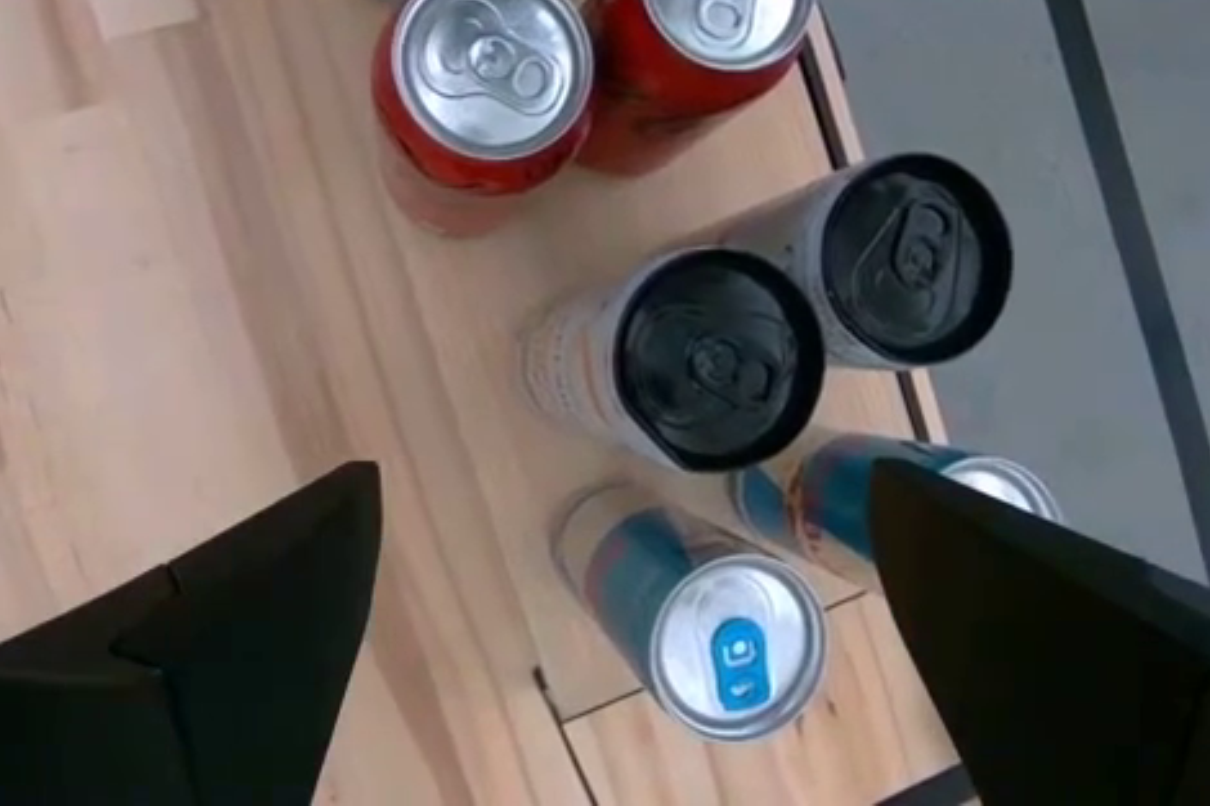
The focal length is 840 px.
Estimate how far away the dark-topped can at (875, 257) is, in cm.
21.9
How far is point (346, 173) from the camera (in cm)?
38.3
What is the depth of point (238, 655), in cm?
6.9
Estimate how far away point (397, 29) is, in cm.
22.2
